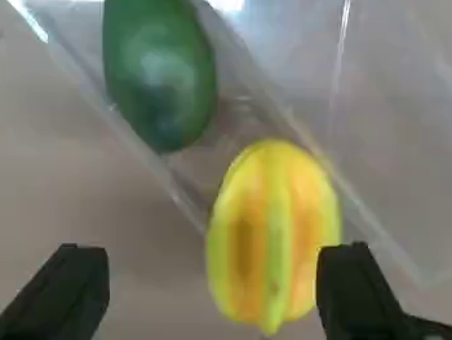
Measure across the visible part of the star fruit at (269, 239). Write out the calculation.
Physical span ≈ 9.7 cm
Endpoints: (236, 321), (306, 151)
Apparent span = √((306 − 236)² + (321 − 151)²) = 184 px
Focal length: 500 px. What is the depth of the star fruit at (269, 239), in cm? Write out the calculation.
Distance from the camera = focal length × physical span / apparent span = 500 × 9.7 / 184 = 26.4 cm
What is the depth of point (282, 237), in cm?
24.1
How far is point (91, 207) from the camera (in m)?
0.326
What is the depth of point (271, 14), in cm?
32.2
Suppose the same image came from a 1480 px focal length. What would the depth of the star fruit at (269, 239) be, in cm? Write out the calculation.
Distance from the camera = focal length × physical span / apparent span = 1480 × 9.7 / 184 = 78.0 cm
